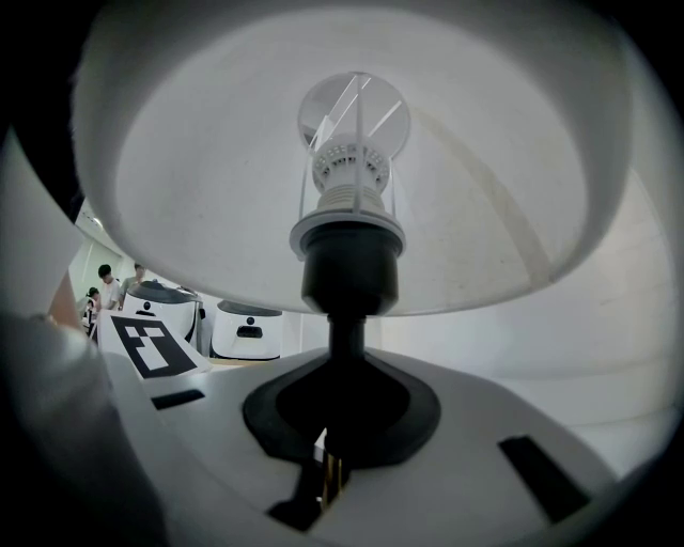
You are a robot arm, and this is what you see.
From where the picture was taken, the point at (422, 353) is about 0.343 m away.
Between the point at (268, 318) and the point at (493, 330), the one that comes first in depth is the point at (493, 330).
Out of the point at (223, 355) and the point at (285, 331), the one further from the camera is the point at (223, 355).
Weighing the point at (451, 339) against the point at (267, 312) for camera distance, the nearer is the point at (451, 339).
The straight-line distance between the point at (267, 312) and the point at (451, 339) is 1.107 m.
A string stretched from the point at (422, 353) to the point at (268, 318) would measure 1.026 m.
